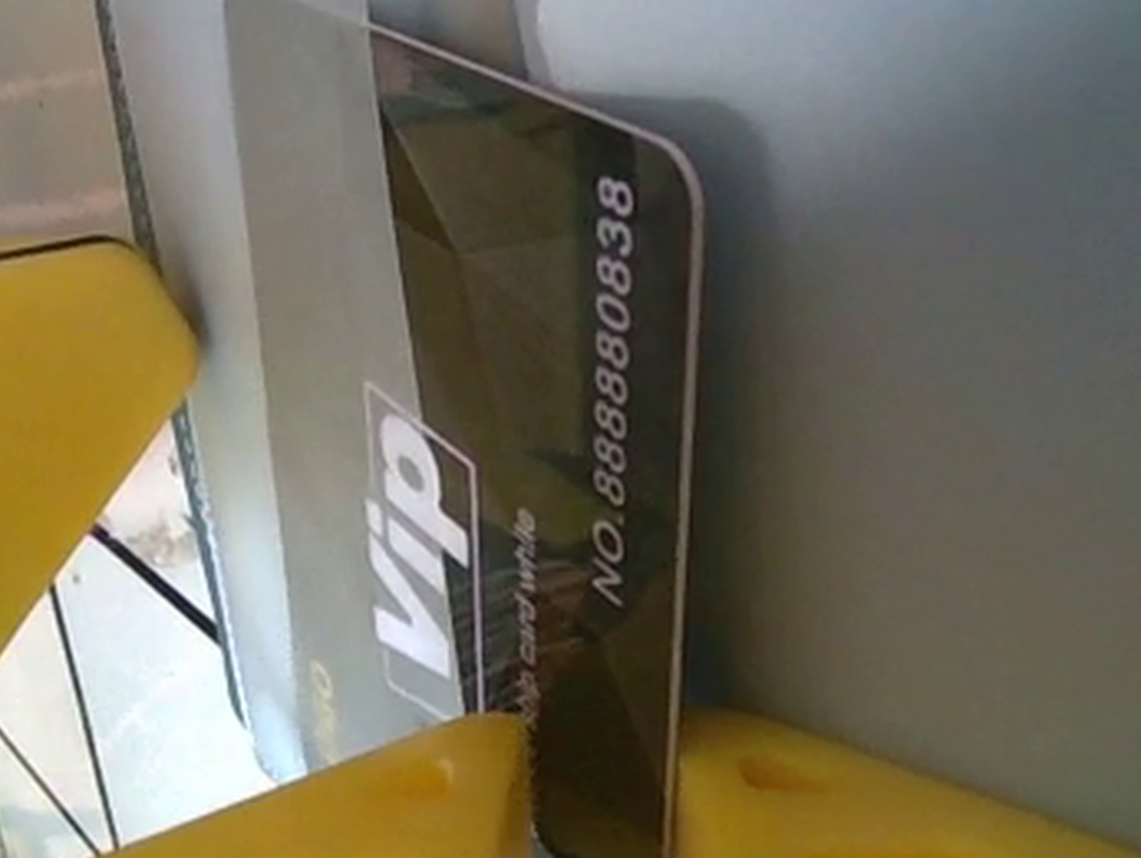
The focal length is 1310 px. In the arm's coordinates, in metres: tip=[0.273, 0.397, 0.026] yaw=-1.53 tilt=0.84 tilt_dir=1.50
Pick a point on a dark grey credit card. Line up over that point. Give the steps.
Dark grey credit card: at (506, 282)
Spot straight below the gripper: (598, 775)
Gap right in the picture ~ -0.004 m
Gap up in the picture ~ 0.037 m
Picture right, in the arm's axes = (cos(yaw), sin(yaw)) = (cos(-1.53), sin(-1.53)) = (0.041, -0.999)
Picture up, in the arm's axes = (-sin(yaw), cos(yaw)) = (0.999, 0.041)
Move = gap right * picture right + gap up * picture up = -0.004 * (0.041, -0.999) + 0.037 * (0.999, 0.041) = (0.037, 0.006) m
Target = tip + move = (0.273, 0.397) + (0.037, 0.006) = (0.310, 0.403) m
Length of the move = sqrt(0.037**2 + 0.006**2) = 0.037 m
Lined up already (within 0.02 m)? 0.037 >= 0.02, so no
